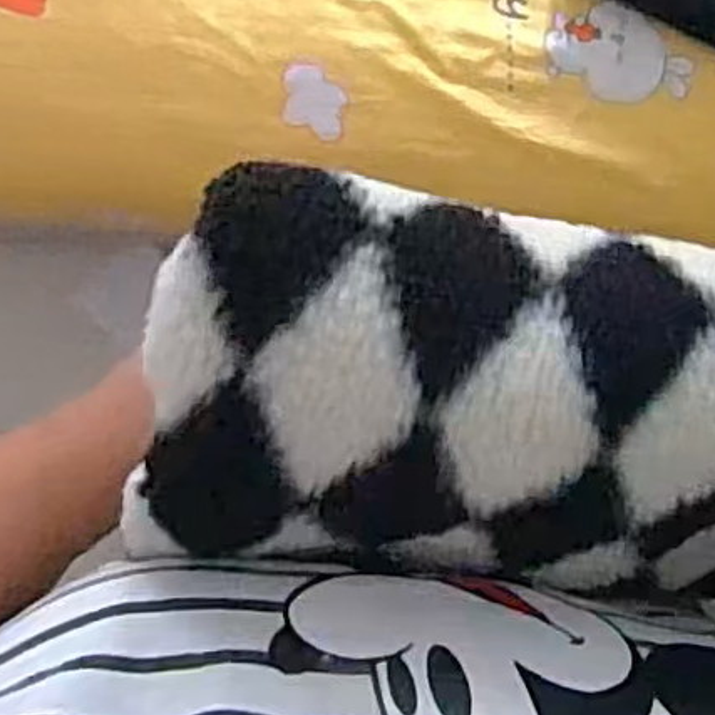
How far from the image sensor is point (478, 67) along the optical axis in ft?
3.033

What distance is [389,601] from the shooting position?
0.287 m

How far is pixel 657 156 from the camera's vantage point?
92.5cm

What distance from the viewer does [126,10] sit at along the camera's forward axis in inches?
37.77

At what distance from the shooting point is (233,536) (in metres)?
0.289

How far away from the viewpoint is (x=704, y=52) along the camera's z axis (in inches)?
35.58

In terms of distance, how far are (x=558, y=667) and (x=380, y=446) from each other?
0.080 m

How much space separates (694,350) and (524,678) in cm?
9.9

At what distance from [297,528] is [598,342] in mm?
97

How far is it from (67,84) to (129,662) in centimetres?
80.6

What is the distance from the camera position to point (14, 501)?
36.2cm

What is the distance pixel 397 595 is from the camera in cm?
29.1

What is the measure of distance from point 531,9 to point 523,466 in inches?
29.92

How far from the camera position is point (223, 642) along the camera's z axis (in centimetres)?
26.6

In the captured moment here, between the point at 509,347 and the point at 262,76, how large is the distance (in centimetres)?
74.8

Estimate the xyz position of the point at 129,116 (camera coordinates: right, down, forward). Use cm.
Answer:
(-19.2, -21.1, 97.4)

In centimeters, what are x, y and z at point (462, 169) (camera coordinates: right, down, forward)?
(10.0, -17.1, 94.2)

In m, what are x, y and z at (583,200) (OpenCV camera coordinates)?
(0.213, -0.148, 0.941)
